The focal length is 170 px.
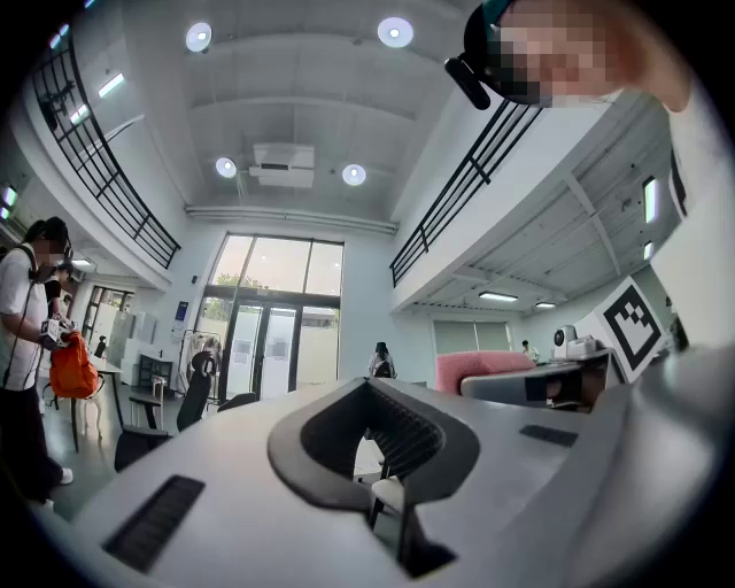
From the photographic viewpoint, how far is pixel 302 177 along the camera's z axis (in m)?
3.726

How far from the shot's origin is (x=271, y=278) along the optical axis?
4.207 meters

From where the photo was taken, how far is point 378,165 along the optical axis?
4030 millimetres

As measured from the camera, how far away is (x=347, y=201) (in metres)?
5.095

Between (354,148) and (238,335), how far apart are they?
533.2cm

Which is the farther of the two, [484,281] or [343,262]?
[343,262]

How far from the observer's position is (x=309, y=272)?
453.2cm

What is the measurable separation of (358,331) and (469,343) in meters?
3.426

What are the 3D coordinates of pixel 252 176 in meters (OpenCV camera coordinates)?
(-3.218, -3.394, 3.895)

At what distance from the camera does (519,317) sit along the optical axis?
5.340m

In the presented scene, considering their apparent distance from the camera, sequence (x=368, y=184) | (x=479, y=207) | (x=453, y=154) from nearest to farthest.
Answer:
1. (x=479, y=207)
2. (x=453, y=154)
3. (x=368, y=184)

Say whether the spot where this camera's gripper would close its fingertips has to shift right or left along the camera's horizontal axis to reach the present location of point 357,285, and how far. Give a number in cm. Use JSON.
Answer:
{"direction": "left", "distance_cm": 19.5}

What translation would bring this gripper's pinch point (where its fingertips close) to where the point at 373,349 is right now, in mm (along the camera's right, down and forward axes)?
(193, 1205, 3786)

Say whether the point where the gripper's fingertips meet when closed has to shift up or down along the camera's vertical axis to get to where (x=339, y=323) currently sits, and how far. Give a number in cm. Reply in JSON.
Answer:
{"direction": "down", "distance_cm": 62.7}

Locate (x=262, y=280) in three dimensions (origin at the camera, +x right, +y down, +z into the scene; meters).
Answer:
(-2.644, -0.367, 4.120)

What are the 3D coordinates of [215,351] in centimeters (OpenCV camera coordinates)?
(-311.6, 119.0, 288.4)

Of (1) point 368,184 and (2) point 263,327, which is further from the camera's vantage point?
(1) point 368,184

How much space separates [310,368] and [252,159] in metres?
5.724

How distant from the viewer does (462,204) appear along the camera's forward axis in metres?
2.258

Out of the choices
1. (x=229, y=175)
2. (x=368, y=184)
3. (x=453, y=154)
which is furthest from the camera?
(x=368, y=184)

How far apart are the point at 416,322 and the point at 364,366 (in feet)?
5.729

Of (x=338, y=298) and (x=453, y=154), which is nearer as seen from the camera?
(x=453, y=154)

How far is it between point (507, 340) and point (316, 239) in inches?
288.27

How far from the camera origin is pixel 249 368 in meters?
3.298

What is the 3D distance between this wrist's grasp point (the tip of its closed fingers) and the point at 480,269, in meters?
3.357

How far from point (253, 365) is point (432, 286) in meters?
4.078

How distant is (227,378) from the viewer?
10.059 ft
